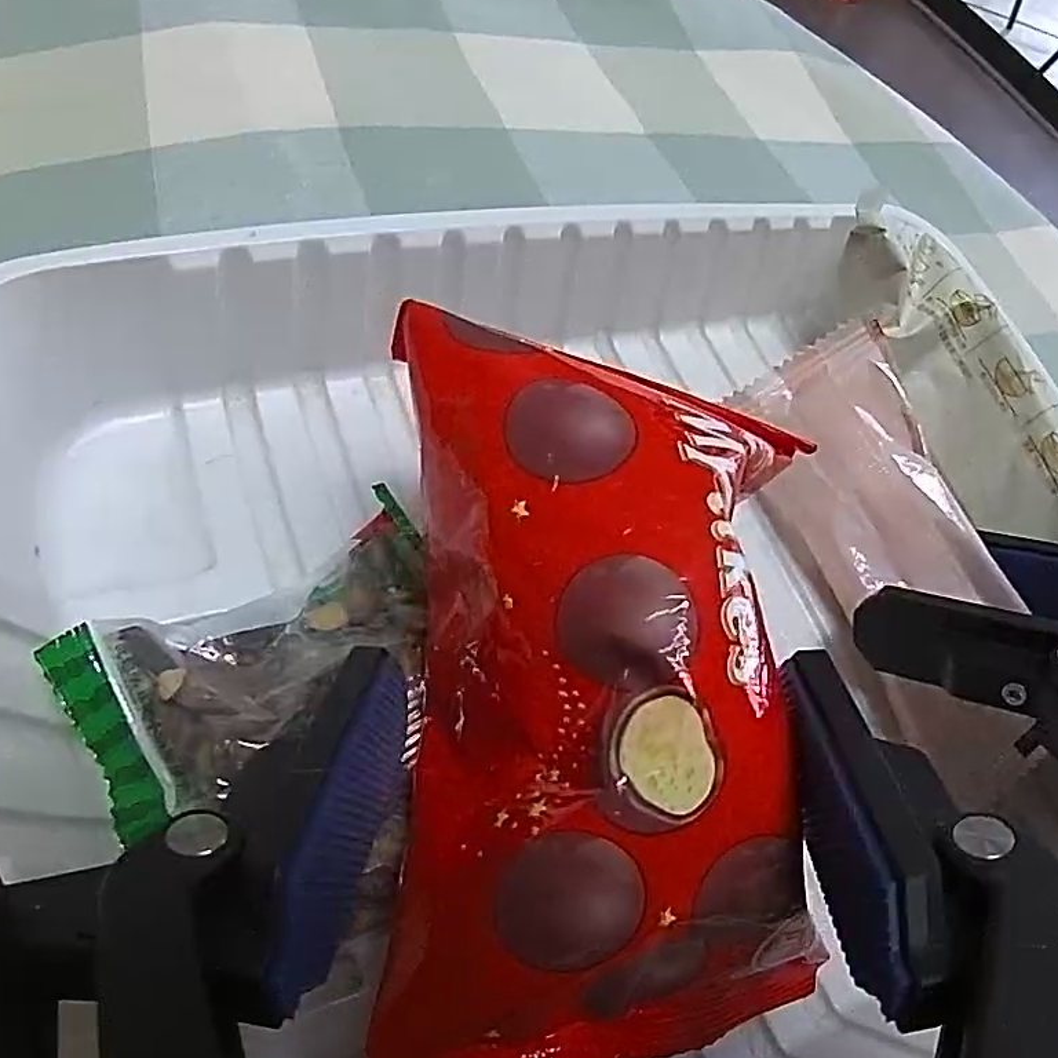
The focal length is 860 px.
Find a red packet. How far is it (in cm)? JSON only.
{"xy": [601, 893], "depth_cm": 9.0}
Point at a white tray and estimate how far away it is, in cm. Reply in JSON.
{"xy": [134, 426], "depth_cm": 14.7}
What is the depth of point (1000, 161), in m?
1.684
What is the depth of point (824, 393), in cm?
18.6
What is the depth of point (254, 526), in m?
0.147
